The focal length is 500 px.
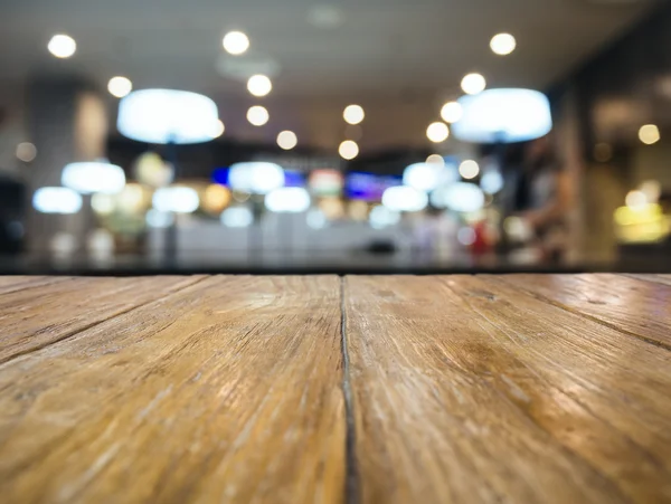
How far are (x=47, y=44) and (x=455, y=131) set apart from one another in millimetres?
4549

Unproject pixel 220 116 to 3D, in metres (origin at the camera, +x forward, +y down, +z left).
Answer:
(7.95, -2.13, 1.81)

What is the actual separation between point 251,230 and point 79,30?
2.58 m

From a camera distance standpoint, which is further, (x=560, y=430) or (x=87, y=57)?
(x=87, y=57)

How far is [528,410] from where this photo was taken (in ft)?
1.12

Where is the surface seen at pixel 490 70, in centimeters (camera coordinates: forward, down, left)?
(600, -215, -184)

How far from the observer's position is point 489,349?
50 centimetres

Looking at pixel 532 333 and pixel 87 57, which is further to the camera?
pixel 87 57

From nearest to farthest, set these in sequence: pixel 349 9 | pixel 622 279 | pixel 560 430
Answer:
pixel 560 430, pixel 622 279, pixel 349 9

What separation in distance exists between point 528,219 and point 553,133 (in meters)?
1.58

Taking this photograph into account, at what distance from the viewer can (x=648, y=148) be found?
5039 millimetres

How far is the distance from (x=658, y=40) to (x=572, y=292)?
4744 millimetres

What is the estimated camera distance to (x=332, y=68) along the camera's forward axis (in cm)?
602

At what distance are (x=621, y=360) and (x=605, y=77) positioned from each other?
599 centimetres

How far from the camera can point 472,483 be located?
249 mm

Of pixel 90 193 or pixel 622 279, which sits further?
pixel 90 193

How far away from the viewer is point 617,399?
1.19ft

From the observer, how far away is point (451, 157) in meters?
10.7

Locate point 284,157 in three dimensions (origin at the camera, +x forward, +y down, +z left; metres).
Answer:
(10.11, -1.91, 1.02)

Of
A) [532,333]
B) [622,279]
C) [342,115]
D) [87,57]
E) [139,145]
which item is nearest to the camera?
[532,333]

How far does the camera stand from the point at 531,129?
2992 millimetres

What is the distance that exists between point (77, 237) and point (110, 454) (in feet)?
22.2

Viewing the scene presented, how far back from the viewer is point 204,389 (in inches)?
15.1
